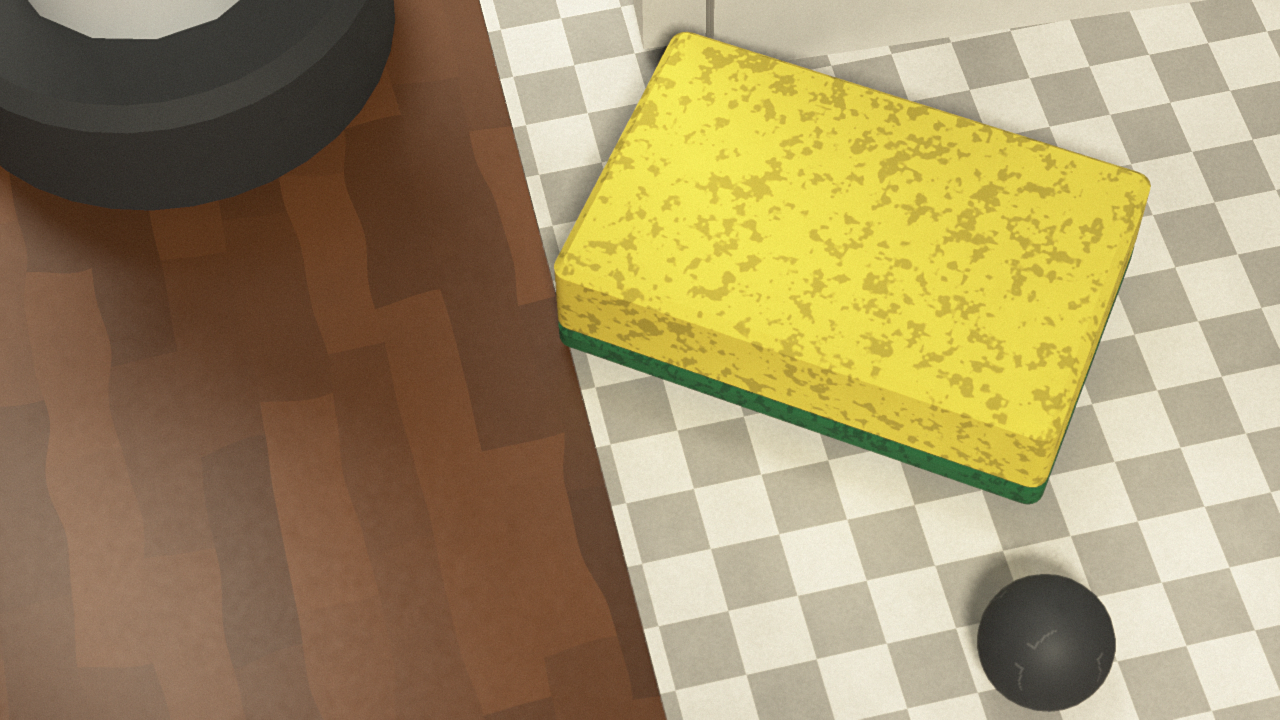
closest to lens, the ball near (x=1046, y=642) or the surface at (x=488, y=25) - the ball near (x=1046, y=642)
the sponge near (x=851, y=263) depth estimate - 0.481 meters
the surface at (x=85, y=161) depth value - 0.509 meters
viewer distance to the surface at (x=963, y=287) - 0.478 meters
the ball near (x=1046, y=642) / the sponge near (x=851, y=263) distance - 0.086 meters
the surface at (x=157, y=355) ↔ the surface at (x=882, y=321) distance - 0.151 meters
